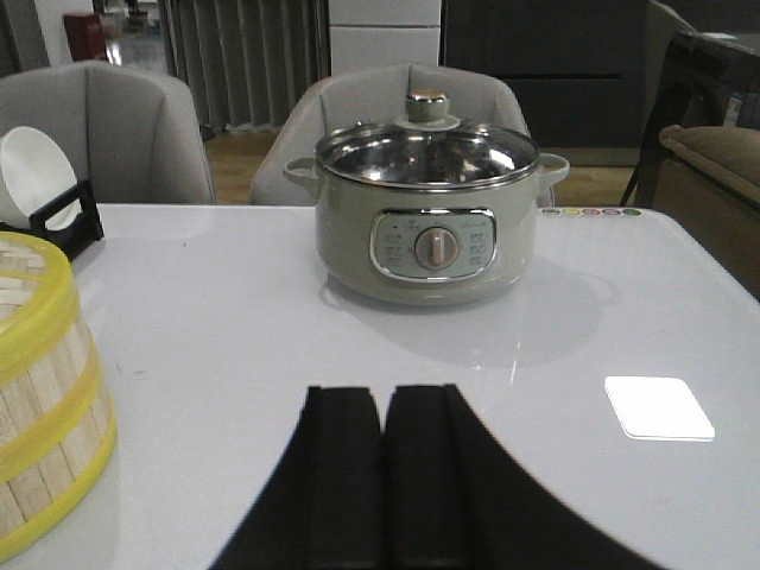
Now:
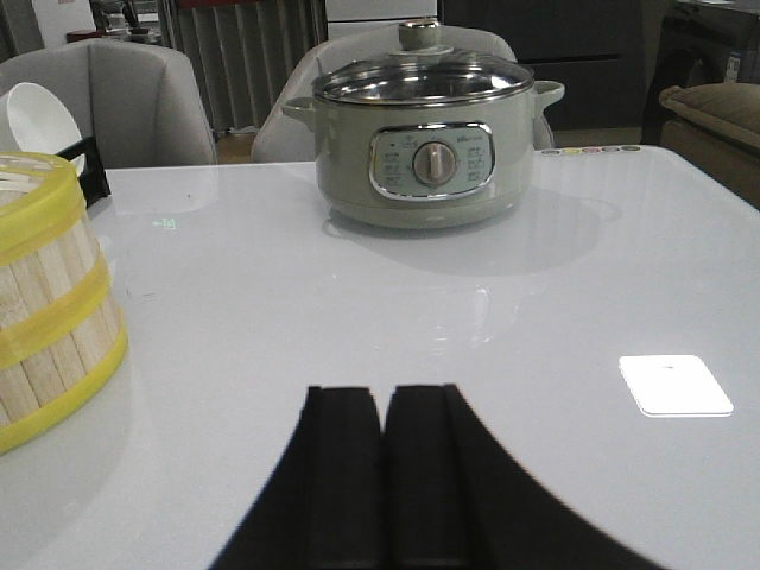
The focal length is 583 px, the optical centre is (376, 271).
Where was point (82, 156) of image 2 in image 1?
[77, 201]
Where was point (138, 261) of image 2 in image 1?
[130, 326]
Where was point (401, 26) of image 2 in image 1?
[409, 96]
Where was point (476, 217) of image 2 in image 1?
[475, 297]
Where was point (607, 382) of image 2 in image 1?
[603, 516]
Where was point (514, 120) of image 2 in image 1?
[519, 205]
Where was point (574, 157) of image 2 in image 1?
[574, 218]
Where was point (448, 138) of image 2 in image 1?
[451, 224]
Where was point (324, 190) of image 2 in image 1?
[323, 257]
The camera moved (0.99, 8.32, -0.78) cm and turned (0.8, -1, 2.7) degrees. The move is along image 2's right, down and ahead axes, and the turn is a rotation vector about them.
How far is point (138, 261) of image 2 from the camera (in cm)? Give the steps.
Match in image 1: (130, 326)
Lens distortion: small
With the camera's turn undone = (130, 326) rotated by (-0.8, 1, -2.7) degrees = (145, 345)
Parallax in y = 345 − 261 = 84 px
Pixels from centre = 345 − 271 = 74 px
Depth = (focal length × move down − pixels from centre × move ahead) / parallax = (583 × 8.32 − 74 × (-0.78)) / 84 = (4850.56 − (-57.72)) / 84 = 4908.28 / 84 = 58.4 cm
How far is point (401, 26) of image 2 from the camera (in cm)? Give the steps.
Match in image 1: (409, 96)
Lens distortion: small
With the camera's turn undone = (409, 96) rotated by (-0.8, 1, -2.7) degrees = (411, 103)
Parallax in y = 103 − 26 = 77 px
Pixels from centre = 103 − 271 = -168 px
Depth = (focal length × move down − pixels from centre × move ahead) / parallax = (583 × 8.32 − (-168) × (-0.78)) / 77 = (4850.56 − 131.04) / 77 = 4719.52 / 77 = 61.3 cm
